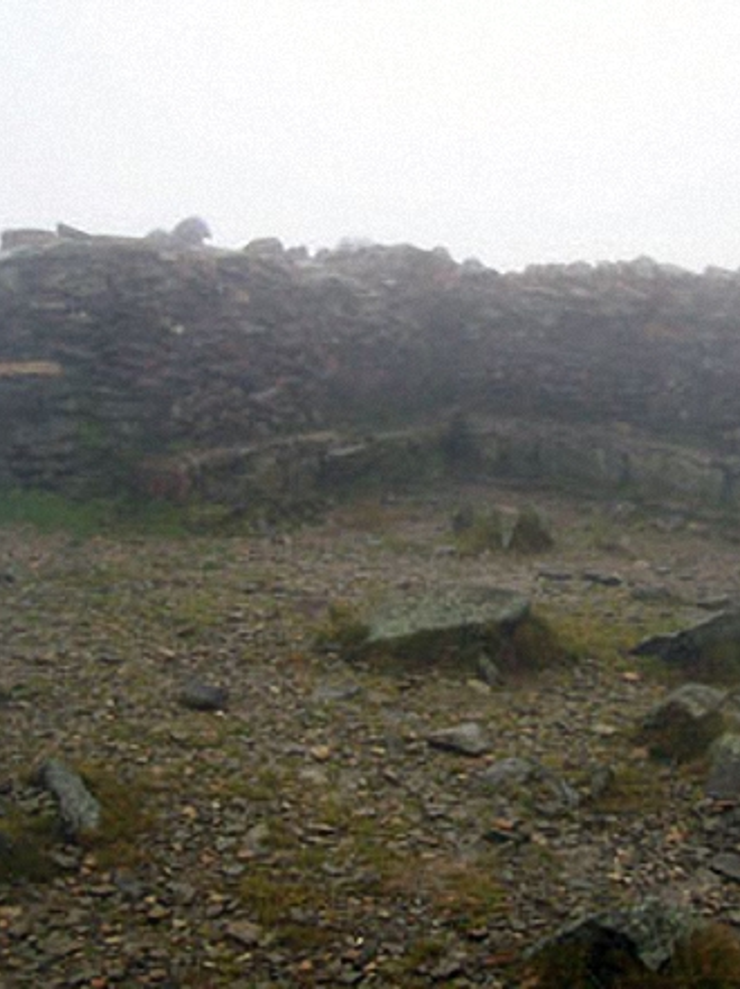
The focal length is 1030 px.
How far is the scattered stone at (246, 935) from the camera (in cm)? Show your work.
Endpoints: (224, 926), (263, 939)
Actual size ≈ 17.6 cm
Size in the image = √((263 − 224)² + (939 − 926)²) = 41 px
Distance from the camera = focal length × actual size ÷ size in the image = 1030 × 17.6 ÷ 41 = 442.1 cm
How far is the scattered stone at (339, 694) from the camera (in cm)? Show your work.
Endpoints: (312, 696), (360, 692)
Actual size ≈ 33.7 cm
Size in the image = √((360 − 312)² + (696 − 692)²) = 48 px
Distance from the camera = focal length × actual size ÷ size in the image = 1030 × 33.7 ÷ 48 = 723.1 cm
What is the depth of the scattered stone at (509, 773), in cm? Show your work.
Endpoints: (477, 778), (535, 768)
Actual size ≈ 34.5 cm
Size in the image = √((535 − 477)² + (778 − 768)²) = 59 px
Distance from the camera = focal length × actual size ÷ size in the image = 1030 × 34.5 ÷ 59 = 602.3 cm
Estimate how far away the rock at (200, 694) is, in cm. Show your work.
Endpoints: (179, 694), (228, 700)
Actual size ≈ 33.1 cm
Size in the image = √((228 − 179)² + (700 − 694)²) = 49 px
Distance from the camera = focal length × actual size ÷ size in the image = 1030 × 33.1 ÷ 49 = 695.8 cm
